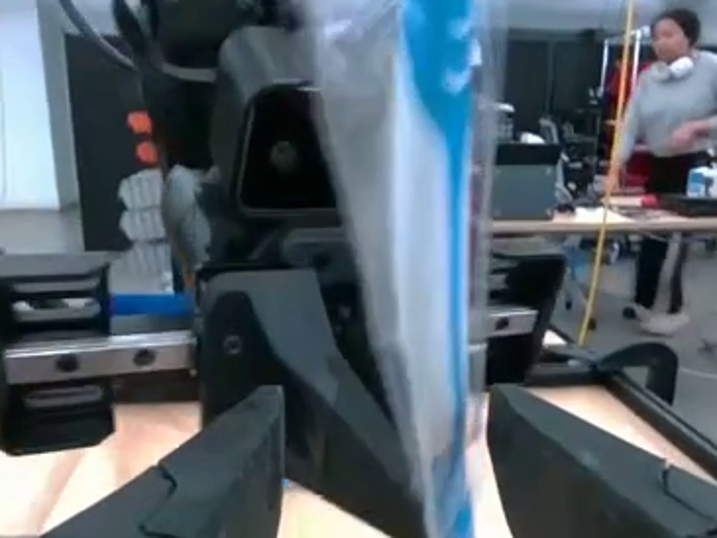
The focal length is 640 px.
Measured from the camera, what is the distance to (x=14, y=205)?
15.599 ft

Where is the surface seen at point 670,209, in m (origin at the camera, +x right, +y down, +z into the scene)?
(1.177, -0.224, 2.473)

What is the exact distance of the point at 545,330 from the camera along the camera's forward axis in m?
0.232

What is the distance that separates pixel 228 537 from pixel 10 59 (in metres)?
5.388

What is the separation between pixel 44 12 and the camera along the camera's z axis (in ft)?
14.916

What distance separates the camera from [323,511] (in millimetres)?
475

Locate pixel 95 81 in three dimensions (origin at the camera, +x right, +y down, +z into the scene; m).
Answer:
(-1.523, -1.082, 3.619)

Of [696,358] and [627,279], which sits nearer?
[696,358]

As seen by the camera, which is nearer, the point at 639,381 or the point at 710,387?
the point at 639,381

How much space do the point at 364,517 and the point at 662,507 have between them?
0.305ft

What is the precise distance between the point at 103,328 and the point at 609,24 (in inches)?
203.51

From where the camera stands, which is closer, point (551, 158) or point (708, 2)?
point (551, 158)

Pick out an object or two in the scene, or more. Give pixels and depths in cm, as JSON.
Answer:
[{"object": "toothbrush", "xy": [425, 240], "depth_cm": 10.2}]

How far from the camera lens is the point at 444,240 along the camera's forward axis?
0.336ft

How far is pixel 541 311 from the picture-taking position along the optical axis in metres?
0.227

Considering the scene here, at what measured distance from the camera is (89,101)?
365.7 centimetres

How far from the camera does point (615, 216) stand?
234.3 centimetres

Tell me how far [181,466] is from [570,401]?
2.173ft
